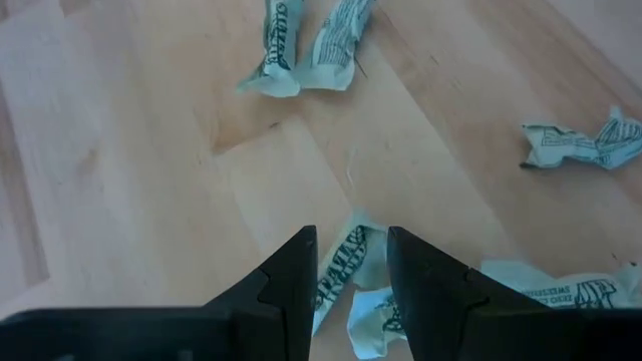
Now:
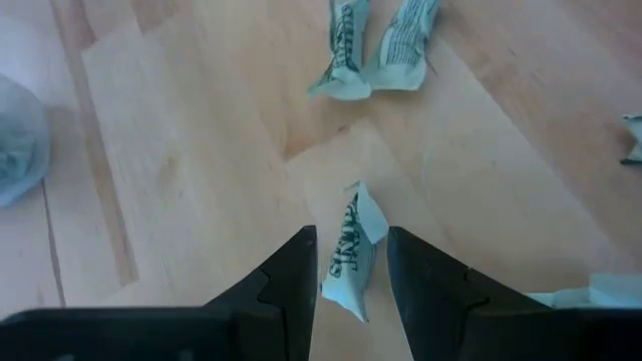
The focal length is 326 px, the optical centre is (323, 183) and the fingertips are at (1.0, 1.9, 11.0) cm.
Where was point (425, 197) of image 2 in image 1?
[351, 192]
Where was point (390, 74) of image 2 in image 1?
[320, 74]
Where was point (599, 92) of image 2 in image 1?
[505, 102]
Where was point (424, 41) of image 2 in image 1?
[355, 43]
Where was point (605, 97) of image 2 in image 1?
[509, 107]
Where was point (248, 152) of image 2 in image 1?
[177, 146]
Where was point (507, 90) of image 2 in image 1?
[428, 95]
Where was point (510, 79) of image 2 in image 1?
[430, 85]
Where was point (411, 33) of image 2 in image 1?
[343, 35]
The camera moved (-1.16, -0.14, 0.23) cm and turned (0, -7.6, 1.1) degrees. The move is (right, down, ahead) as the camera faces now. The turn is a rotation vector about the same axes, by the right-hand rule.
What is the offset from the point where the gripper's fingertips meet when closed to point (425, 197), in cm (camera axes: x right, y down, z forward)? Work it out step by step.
In image 1: (351, 192)
Lens distortion: small
Corrected for the turn = (351, 192) rotated by (0, 7.6, -1.1) degrees = (395, 191)
Parallax in x = 395 − 425 = -30 px
Pixels from centre = 395 − 323 = 72 px
Depth = (focal length × move right − pixels from centre × move ahead) / parallax = (326 × (-1.16) − 72 × 0.23) / (-30) = (-378.16 − 16.56) / (-30) = -394.72 / (-30) = 13.2 cm
Right of the camera = (x − centre x) × depth / focal length = (425 − 323) × 13.2 / 326 = 4.1 cm
Down from the camera = (y − centre y) × depth / focal length = (197 − 183) × 13.2 / 326 = 0.6 cm
From the fingertips = (right, down, depth) − fingertips = (4.1, 0.6, 13.2) − (1.0, 1.9, 11.0) = (3.1, -1.3, 2.2) cm
Is that point where the fingertips would close? no
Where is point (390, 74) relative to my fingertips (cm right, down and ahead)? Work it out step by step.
In image 1: (320, 74)
Lens distortion: small
Corrected for the turn = (320, 74) rotated by (0, 7.6, -1.1) degrees = (361, 73)
Parallax in x = 361 − 390 = -29 px
Pixels from centre = 361 − 323 = 38 px
Depth = (focal length × move right − pixels from centre × move ahead) / parallax = (326 × (-1.16) − 38 × 0.23) / (-29) = (-378.16 − 8.74) / (-29) = -386.9 / (-29) = 13.3 cm
Right of the camera = (x − centre x) × depth / focal length = (390 − 323) × 13.3 / 326 = 2.7 cm
Down from the camera = (y − centre y) × depth / focal length = (74 − 183) × 13.3 / 326 = -4.4 cm
From the fingertips = (right, down, depth) − fingertips = (2.7, -4.4, 13.3) − (1.0, 1.9, 11.0) = (1.7, -6.3, 2.3) cm
Is that point where the fingertips would close? no
